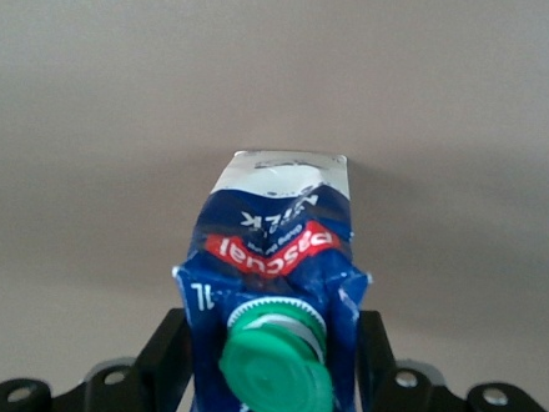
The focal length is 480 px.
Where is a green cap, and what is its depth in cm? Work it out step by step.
Pixel: (275, 351)
Endpoints: (220, 362), (323, 358)
Size in pixels = √((323 - 220)² + (362 - 358)²) = 103 px
Actual size ≈ 2.9 cm
Distance from the camera = focal length · actual size / size in pixels = 480 · 2.9 / 103 = 13.5 cm
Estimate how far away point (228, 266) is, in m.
0.146
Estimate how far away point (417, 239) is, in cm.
33.4
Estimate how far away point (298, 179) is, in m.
0.213
